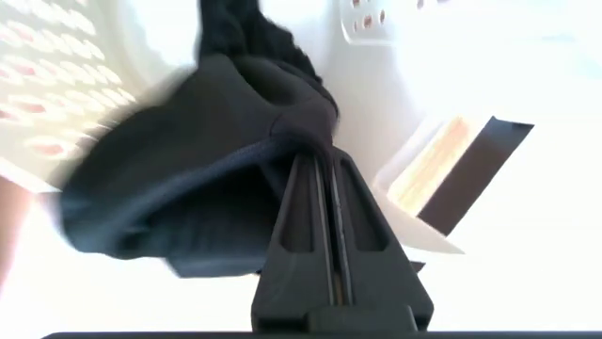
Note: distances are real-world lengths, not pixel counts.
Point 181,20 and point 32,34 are 18.8 centimeters apart.
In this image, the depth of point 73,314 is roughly 50.9 centimeters.
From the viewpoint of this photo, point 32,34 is 25.7 centimeters away.
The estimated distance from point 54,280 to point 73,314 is 6.8 centimeters.
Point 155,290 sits 54.2 centimeters from the camera.
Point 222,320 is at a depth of 56.8 centimeters.
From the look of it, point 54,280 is 49.4 centimeters from the camera.
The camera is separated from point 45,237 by 48.1 centimeters.
